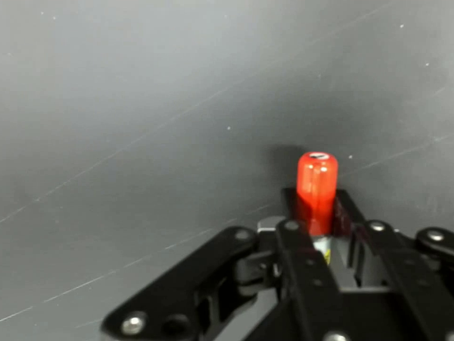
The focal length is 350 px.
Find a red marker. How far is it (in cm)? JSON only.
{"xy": [317, 182], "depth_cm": 15.3}
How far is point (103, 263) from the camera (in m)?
0.209
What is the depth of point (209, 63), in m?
0.165
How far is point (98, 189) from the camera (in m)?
0.193
